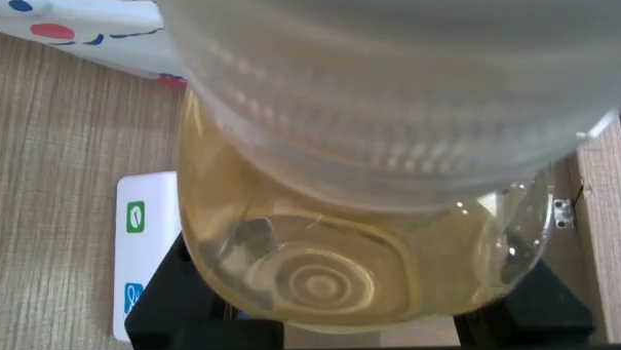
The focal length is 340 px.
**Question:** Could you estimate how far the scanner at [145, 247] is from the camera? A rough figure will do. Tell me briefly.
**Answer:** The estimated depth of the scanner at [145, 247] from the camera is 19 cm.

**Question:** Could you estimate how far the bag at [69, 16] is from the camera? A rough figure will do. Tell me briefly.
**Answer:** The estimated depth of the bag at [69, 16] from the camera is 12 cm.

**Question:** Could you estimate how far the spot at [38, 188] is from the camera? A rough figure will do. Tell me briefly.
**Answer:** The estimated depth of the spot at [38, 188] from the camera is 17 cm.

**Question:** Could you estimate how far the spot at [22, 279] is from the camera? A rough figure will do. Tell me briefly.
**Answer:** The estimated depth of the spot at [22, 279] from the camera is 16 cm.

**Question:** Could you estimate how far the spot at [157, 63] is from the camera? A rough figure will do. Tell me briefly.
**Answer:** The estimated depth of the spot at [157, 63] from the camera is 18 cm.

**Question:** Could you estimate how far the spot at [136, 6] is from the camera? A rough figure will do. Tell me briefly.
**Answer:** The estimated depth of the spot at [136, 6] from the camera is 14 cm.

